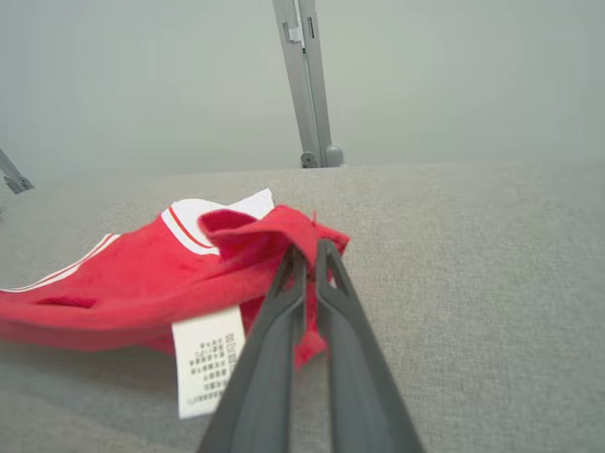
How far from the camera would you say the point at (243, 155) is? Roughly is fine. approx. 792 millimeters
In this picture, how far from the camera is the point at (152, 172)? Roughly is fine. approx. 887 millimeters
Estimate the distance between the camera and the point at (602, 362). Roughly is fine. approx. 186 millimeters
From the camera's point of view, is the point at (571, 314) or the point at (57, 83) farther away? the point at (57, 83)
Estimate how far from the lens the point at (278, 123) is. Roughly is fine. approx. 718 millimeters
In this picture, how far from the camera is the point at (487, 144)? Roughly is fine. approx. 656 millimeters
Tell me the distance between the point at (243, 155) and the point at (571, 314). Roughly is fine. approx. 714 millimeters
